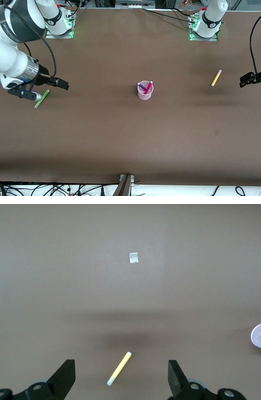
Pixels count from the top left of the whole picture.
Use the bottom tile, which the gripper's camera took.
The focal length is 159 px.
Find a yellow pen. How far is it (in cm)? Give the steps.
Position in the image: (120, 368)
Edges: (108, 385), (130, 352)
Apparent size = sqrt((130 - 108)**2 + (385 - 352)**2) = 40 px
Real size ~ 13.4 cm
Distance from the camera = focal length * real size / apparent size = 159 * 13.4 / 40 = 53.3 cm
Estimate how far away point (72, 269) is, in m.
0.481
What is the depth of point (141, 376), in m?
0.528
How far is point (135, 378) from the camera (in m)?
0.529
